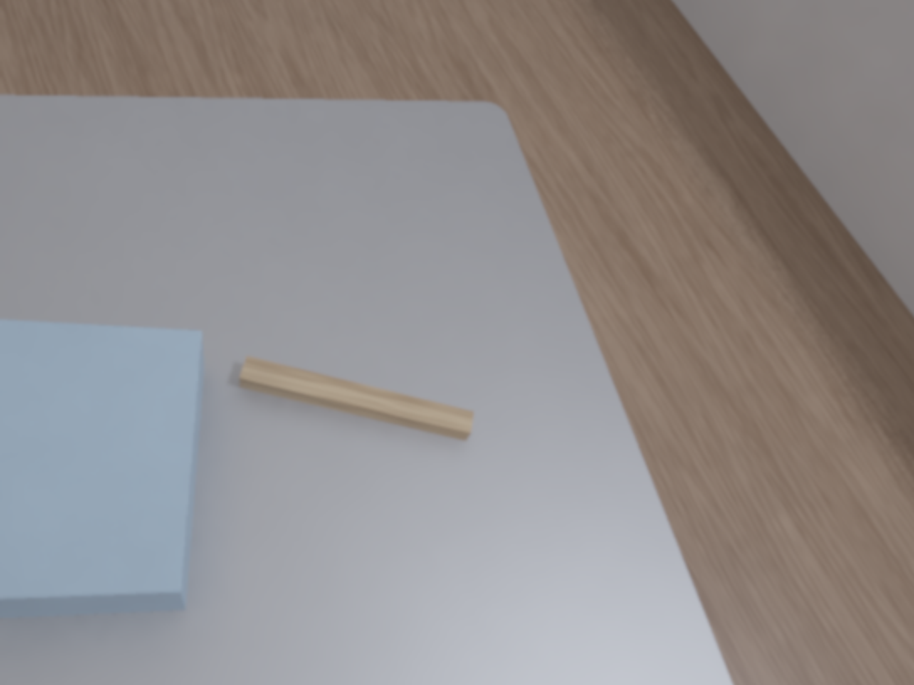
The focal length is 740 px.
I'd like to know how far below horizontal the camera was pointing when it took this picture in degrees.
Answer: 56
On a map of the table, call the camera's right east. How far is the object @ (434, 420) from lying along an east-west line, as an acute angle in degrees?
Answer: 8
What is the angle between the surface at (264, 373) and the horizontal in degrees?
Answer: 1
